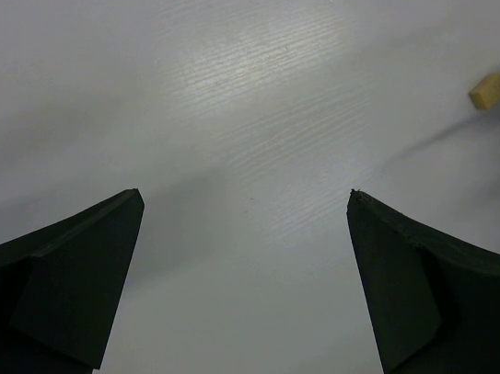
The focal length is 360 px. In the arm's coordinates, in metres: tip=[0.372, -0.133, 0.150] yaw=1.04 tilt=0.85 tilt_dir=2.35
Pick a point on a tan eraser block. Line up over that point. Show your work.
Tan eraser block: pixel (488, 93)
Going straight down, the gripper lands at: (198, 168)
Error right in the picture ~ 0.278 m
Error up in the picture ~ 0.064 m
Picture right, in the arm's axes = (cos(yaw), sin(yaw)) = (cos(1.04), sin(1.04)) = (0.506, 0.862)
Picture up, in the arm's axes = (-sin(yaw), cos(yaw)) = (-0.862, 0.506)
Move = error right * picture right + error up * picture up = 0.278 * (0.506, 0.862) + 0.064 * (-0.862, 0.506) = (0.086, 0.272) m
Goal = tip + move = (0.372, -0.133) + (0.086, 0.272) = (0.458, 0.139) m
Length of the move = sqrt(0.086**2 + 0.272**2) = 0.285 m
Already lined up (within 0.02 m)? 0.285 >= 0.02, so no
